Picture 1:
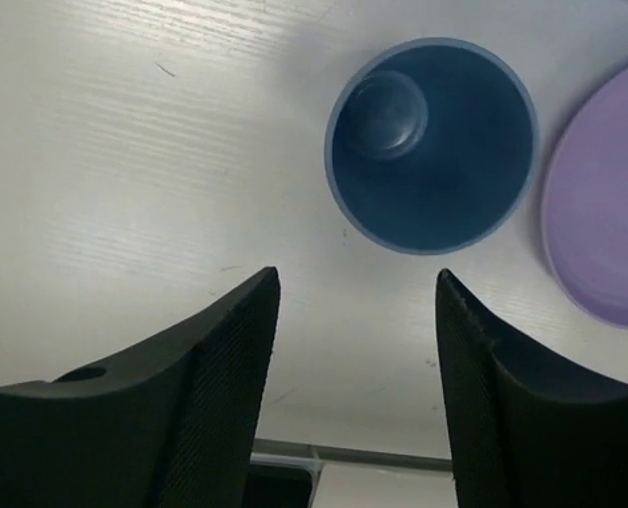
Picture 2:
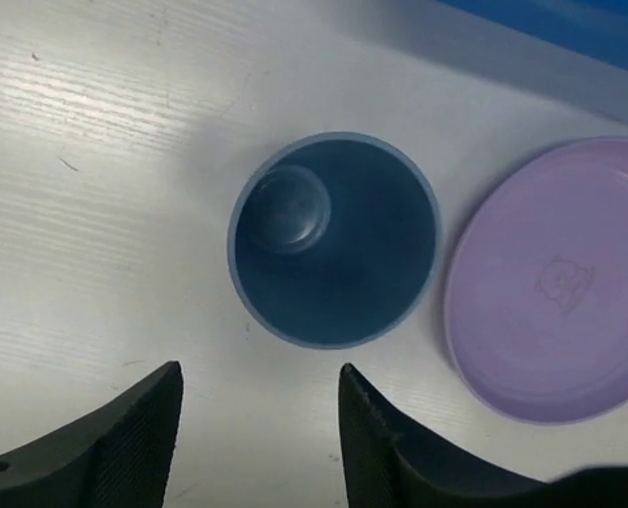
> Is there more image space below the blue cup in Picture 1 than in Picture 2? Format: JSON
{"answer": "yes"}
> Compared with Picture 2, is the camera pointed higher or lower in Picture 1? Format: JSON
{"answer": "lower"}
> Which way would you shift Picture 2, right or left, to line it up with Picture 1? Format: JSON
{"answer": "right"}
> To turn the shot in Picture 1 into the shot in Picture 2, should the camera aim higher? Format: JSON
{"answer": "yes"}
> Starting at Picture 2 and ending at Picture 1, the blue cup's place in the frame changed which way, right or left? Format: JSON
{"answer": "right"}
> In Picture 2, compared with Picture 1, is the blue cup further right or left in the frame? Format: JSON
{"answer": "left"}
